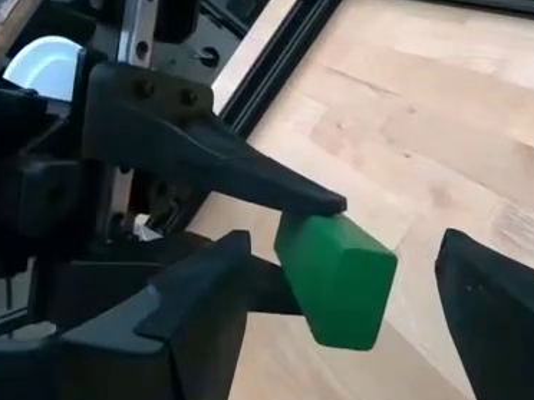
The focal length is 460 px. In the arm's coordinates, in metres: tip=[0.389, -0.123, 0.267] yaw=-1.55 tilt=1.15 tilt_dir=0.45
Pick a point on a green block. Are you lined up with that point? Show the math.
Green block: pixel (339, 264)
Spot straight below the gripper: (350, 243)
Offset right in the picture ≈ -0.001 m
Offset up in the picture ≈ -0.006 m
Picture right, in the arm's axes = (cos(yaw), sin(yaw)) = (cos(-1.55), sin(-1.55)) = (0.021, -1.000)
Picture up, in the arm's axes = (-sin(yaw), cos(yaw)) = (1.000, 0.021)
Move = offset right × picture right + offset up × picture up = -0.001 × (0.021, -1.000) + (-0.006) × (1.000, 0.021) = (-0.006, 0.001) m
New position = tip + move = (0.389, -0.123) + (-0.006, 0.001) = (0.383, -0.122) m
Distance to move = √((-0.006)² + 0.001²) = 0.006 m
Lined up (within 0.02 m)? 0.006 < 0.02, so yes
